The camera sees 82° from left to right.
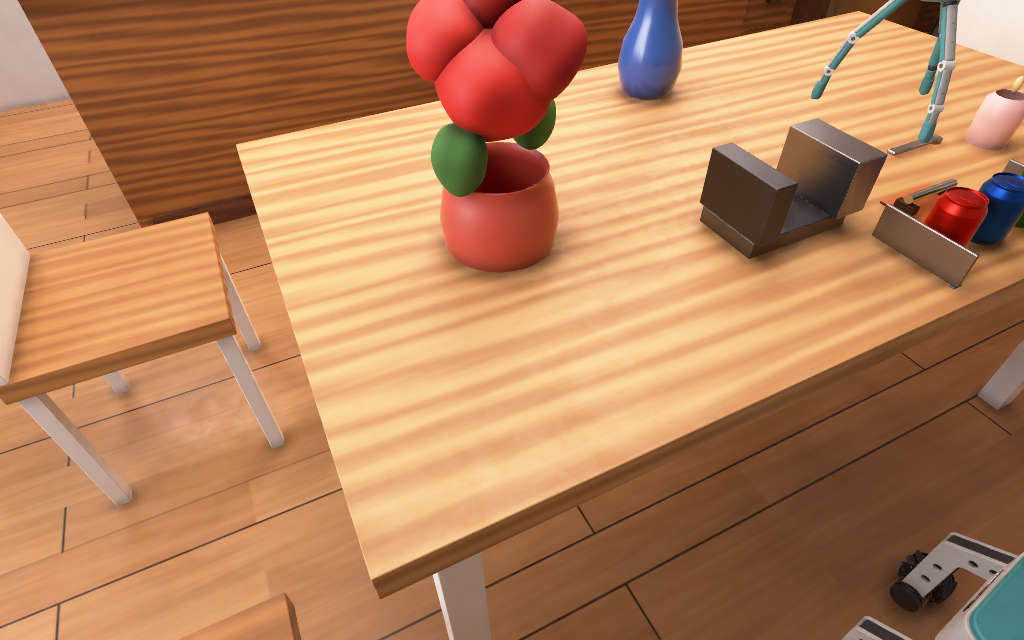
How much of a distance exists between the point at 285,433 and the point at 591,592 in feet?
2.994

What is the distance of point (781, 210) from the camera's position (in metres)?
0.858

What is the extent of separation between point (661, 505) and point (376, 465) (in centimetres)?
99.4

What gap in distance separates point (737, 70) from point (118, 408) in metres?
1.923

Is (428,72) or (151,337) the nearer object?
(428,72)

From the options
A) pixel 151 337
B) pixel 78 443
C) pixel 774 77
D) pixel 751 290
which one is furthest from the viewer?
pixel 774 77

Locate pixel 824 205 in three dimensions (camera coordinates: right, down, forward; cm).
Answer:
(50.4, -18.5, 95.2)

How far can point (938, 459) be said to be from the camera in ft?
5.044

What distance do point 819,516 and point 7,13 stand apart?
13.537 feet

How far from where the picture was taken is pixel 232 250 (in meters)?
2.243

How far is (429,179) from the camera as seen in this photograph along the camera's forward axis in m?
1.110

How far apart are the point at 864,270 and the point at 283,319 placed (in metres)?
1.680

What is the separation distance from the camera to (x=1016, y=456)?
1.540 metres

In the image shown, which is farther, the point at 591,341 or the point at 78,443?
the point at 78,443

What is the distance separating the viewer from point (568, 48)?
2.350ft

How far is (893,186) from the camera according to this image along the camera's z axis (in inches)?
41.96

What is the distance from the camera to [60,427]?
1267 millimetres

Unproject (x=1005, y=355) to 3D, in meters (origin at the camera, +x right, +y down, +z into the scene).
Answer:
(1.502, 0.108, 1.794)

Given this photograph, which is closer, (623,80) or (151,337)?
(151,337)

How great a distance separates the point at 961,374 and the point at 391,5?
2250 mm

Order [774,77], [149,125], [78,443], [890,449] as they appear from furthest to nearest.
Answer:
1. [149,125]
2. [890,449]
3. [774,77]
4. [78,443]

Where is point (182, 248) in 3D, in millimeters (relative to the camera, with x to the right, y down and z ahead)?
(-811, -176, 1452)

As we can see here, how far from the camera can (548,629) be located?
125.5 centimetres
